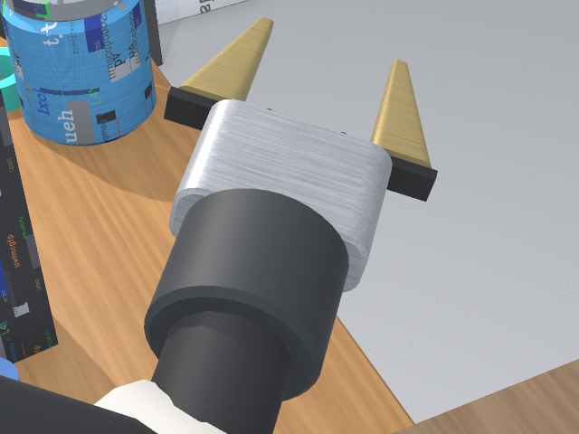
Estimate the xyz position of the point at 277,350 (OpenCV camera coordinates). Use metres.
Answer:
(-0.005, 0.050, 0.504)

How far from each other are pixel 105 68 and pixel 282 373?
0.34m

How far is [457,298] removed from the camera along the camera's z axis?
191.7 cm

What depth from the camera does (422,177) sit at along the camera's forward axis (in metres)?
0.59

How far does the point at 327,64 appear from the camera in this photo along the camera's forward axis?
2.39m

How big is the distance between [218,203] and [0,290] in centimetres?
17.2

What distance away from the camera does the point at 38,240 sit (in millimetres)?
764

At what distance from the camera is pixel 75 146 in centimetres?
83.0

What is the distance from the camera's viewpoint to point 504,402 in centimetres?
28.8

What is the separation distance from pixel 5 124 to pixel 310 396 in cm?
19.8

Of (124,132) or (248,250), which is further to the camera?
(124,132)

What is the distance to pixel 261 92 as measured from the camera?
233.4 cm

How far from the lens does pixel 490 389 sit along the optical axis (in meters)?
1.78

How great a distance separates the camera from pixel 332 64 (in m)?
2.39

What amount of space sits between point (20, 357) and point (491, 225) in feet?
4.66

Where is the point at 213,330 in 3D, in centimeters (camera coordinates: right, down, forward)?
(-2.8, 4.2, 49.8)

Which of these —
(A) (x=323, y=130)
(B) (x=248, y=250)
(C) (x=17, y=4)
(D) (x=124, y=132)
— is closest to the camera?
(B) (x=248, y=250)

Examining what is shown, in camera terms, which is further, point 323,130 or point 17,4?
point 17,4

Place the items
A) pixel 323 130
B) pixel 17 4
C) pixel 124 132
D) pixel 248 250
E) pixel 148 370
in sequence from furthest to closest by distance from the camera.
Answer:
pixel 124 132 → pixel 17 4 → pixel 148 370 → pixel 323 130 → pixel 248 250

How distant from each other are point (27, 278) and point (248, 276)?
19.5 cm

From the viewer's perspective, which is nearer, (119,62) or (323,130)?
(323,130)

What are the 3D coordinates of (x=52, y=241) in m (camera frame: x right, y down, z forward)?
(-0.134, 0.014, 0.762)

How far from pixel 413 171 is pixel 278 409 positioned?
0.14 m
